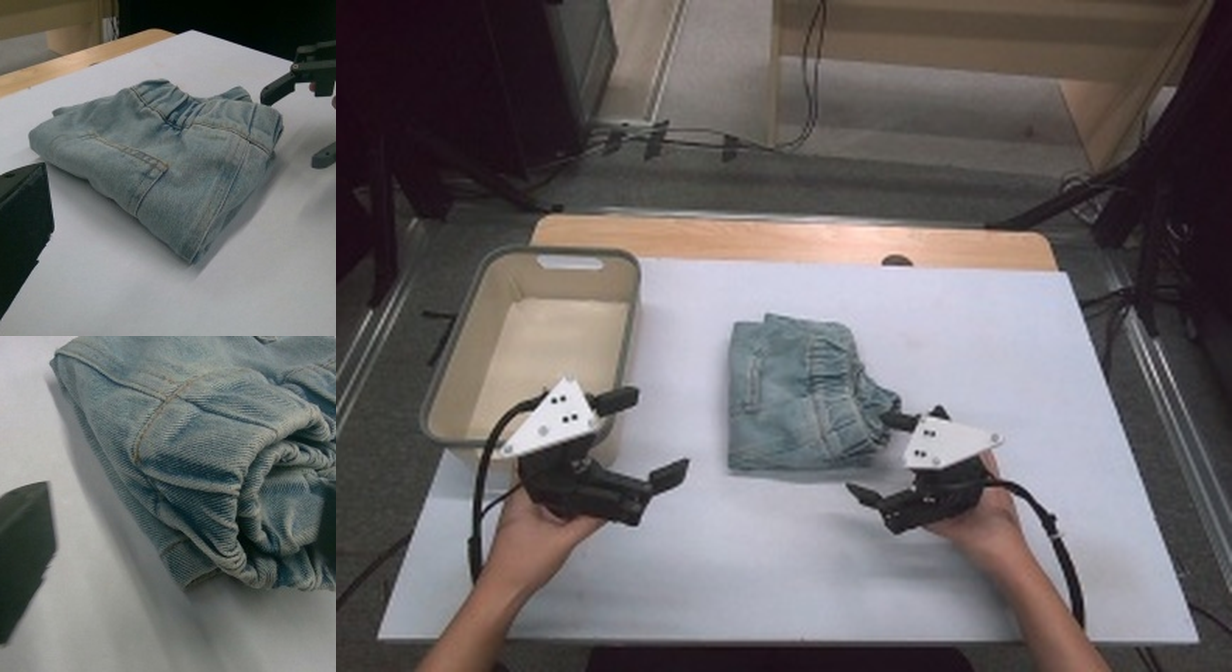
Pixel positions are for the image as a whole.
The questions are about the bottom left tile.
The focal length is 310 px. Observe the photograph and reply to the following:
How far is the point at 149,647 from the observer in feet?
0.388

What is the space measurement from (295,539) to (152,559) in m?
0.062

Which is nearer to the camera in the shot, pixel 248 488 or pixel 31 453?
pixel 248 488

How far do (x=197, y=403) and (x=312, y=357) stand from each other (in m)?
0.112

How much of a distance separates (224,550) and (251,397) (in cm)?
5.7

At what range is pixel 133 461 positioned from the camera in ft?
0.381

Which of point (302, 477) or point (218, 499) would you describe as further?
point (302, 477)

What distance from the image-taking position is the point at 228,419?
0.104 metres

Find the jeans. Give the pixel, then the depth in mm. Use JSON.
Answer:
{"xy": [232, 440], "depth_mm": 97}

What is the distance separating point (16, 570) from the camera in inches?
2.80

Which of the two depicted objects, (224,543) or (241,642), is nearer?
(224,543)

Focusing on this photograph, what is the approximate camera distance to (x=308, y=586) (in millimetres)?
112

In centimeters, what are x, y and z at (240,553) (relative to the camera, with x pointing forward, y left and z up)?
(10.0, -2.3, -1.6)

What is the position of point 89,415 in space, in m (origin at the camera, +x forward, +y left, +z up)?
(0.143, 0.036, 0.041)

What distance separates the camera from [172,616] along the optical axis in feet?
0.417

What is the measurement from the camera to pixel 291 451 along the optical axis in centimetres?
11.3

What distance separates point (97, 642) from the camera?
0.115 metres

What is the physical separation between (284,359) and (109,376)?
0.112 meters
